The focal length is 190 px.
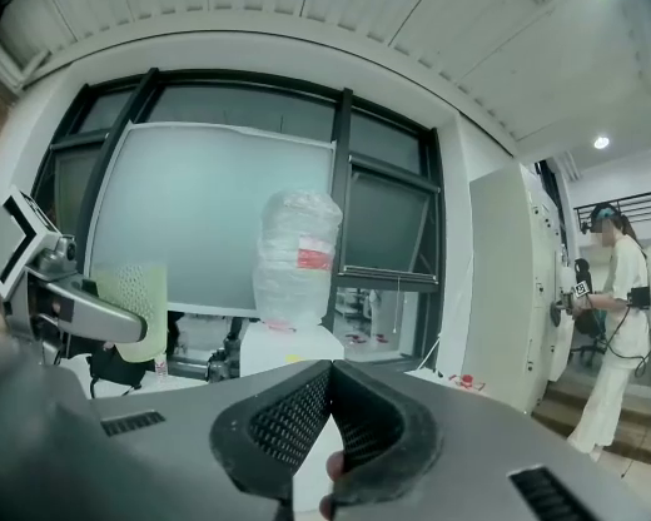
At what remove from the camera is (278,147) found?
1202mm

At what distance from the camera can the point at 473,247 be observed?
1111mm

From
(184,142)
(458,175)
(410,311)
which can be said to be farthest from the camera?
(410,311)

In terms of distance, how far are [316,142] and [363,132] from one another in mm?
513

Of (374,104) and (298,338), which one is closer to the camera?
(298,338)

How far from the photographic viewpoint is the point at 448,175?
1362 mm

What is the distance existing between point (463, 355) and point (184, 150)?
239.0cm

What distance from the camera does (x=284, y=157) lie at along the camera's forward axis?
47.66 inches

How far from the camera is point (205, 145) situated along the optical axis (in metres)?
1.075

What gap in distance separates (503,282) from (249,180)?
67.60 inches

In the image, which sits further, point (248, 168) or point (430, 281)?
point (430, 281)

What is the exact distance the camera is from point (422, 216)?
153.1 centimetres

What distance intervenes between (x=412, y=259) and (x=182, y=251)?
1715mm

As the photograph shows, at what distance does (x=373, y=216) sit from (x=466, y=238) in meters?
0.718

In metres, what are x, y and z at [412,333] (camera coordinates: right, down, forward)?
(0.789, 0.664, 1.542)

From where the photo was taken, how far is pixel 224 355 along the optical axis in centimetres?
87.0

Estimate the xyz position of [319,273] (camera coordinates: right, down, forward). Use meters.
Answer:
(-0.017, 0.040, 0.577)

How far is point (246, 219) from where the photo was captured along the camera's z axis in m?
1.118

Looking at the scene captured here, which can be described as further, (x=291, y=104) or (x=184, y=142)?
(x=291, y=104)

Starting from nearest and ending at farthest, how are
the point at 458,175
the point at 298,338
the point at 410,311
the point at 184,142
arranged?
the point at 298,338
the point at 184,142
the point at 458,175
the point at 410,311

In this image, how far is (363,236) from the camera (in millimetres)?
1376

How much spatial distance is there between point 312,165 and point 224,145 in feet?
2.055

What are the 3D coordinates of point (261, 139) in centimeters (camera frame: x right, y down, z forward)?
(-45.5, -84.8, 117.3)
